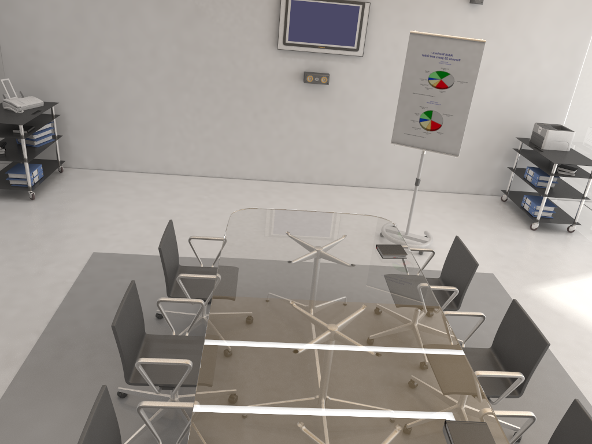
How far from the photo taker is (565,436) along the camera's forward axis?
93.4 inches

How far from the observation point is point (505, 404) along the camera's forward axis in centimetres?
341

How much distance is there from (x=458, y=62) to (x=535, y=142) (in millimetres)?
2269

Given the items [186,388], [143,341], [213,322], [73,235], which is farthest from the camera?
[73,235]

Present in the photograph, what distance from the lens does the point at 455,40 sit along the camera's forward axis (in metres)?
4.51

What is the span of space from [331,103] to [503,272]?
283 cm

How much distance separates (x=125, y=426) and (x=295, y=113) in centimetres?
433

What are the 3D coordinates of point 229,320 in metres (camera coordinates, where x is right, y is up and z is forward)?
(-0.36, -0.54, 2.79)

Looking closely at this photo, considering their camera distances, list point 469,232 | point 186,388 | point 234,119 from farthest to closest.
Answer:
point 234,119 → point 469,232 → point 186,388

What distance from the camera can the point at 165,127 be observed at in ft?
20.8

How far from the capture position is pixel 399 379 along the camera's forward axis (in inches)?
98.1

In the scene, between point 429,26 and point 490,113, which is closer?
point 429,26

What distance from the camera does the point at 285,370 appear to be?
248 centimetres

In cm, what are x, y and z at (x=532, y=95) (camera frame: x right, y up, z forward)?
(295, 157, 639)

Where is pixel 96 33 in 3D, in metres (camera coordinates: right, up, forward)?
(-2.27, 2.15, 5.84)

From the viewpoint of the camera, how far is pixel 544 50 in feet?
20.2

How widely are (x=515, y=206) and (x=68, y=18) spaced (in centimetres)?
587

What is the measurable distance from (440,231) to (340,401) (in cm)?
379

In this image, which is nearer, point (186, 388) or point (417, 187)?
point (186, 388)

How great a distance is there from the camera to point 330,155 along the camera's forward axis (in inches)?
260

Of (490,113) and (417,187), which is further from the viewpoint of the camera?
(490,113)

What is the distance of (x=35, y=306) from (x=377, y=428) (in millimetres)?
2906

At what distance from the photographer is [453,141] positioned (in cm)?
483
